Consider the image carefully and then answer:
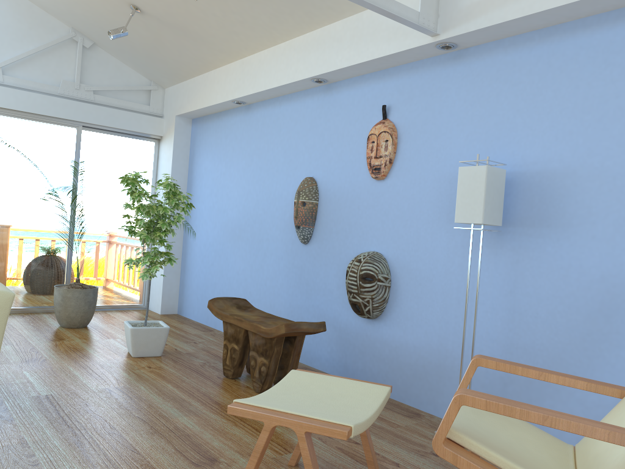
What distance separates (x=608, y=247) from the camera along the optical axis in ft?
8.28

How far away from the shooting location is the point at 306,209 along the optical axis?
13.8ft

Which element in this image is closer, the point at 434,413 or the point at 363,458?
the point at 363,458

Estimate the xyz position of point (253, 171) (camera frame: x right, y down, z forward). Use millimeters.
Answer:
(-545, -584, 5007)

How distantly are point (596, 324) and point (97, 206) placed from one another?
16.5ft

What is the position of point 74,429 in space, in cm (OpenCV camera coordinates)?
(-115, 94, 262)

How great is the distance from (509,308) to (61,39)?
5.07 meters

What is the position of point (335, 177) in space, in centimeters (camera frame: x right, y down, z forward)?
(18, -43, 408)

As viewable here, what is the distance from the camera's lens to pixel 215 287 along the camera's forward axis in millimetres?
5453

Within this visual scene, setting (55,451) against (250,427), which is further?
(250,427)

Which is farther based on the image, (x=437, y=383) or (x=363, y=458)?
(x=437, y=383)

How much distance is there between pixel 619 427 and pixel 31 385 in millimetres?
3092

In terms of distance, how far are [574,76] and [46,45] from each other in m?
4.96

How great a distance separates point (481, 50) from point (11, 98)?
4434 mm

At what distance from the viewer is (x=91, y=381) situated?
11.1 ft

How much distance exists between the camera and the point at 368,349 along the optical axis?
3.71 metres

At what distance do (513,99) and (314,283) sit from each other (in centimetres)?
200

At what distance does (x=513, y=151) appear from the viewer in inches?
116

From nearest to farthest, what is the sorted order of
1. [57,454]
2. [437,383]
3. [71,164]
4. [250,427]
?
[57,454], [250,427], [437,383], [71,164]

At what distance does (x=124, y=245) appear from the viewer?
6.12 metres

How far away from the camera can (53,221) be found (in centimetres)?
560

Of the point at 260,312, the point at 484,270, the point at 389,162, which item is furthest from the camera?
the point at 260,312

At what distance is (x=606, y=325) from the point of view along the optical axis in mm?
2511
